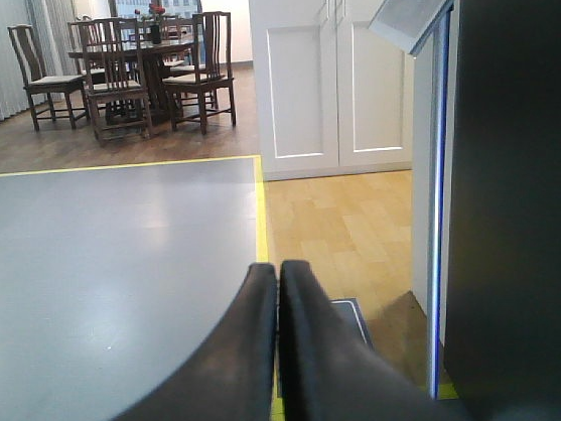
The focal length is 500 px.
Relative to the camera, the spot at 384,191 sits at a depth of 109.2 in.
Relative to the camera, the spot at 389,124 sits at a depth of 121.2 in.
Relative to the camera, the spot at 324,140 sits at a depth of 122.1 in.
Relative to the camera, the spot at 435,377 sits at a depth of 41.0 in.
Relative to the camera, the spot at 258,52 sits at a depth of 110.9 in.
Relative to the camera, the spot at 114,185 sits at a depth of 122.0 in.
